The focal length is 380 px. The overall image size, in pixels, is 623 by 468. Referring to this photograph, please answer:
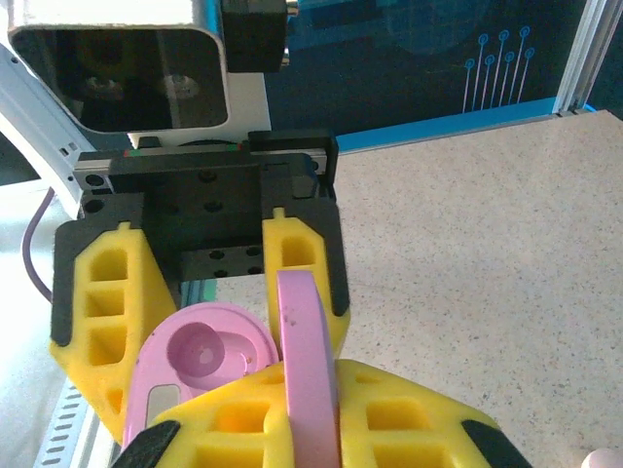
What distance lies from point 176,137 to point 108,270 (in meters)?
0.054

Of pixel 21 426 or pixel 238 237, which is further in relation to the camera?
pixel 21 426

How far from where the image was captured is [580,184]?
0.558 metres

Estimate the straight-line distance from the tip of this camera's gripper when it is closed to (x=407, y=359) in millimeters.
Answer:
341

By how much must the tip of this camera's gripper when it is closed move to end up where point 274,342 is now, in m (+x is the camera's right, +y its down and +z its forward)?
(-0.012, -0.006, 0.012)

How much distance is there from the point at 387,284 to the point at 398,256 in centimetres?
4.8

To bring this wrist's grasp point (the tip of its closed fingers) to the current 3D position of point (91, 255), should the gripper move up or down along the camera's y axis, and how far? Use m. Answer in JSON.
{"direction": "up", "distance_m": 0.029}

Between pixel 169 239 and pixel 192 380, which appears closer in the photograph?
pixel 192 380

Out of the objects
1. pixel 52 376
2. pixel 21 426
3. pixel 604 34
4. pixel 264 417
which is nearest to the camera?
pixel 264 417

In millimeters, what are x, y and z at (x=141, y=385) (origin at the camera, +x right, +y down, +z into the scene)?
(-45, 38, 98)

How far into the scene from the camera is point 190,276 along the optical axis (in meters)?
0.163

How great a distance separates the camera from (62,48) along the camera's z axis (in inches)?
3.04

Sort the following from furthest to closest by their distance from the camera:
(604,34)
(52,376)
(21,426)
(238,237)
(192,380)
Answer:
(604,34) > (52,376) > (21,426) > (238,237) > (192,380)

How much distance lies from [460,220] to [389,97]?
31.3 cm

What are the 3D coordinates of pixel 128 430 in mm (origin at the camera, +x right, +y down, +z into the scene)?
(-46, 48, 95)

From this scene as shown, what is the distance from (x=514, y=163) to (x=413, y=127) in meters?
0.224

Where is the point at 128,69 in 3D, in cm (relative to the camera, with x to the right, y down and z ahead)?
(-4.2, -3.8, 8.5)

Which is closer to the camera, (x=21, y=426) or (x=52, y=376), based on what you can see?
(x=21, y=426)

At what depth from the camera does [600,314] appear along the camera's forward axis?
1.346 feet

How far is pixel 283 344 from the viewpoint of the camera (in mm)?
71

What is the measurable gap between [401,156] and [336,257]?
0.588m

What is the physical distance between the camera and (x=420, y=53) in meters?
0.675

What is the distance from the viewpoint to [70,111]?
0.096 metres

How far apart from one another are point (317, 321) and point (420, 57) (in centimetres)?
72.0

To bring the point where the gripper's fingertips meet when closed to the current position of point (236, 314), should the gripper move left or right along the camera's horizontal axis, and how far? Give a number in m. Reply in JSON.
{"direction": "left", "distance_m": 0.023}

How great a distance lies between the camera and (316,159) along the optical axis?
146 millimetres

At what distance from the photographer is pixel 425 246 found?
0.514 metres
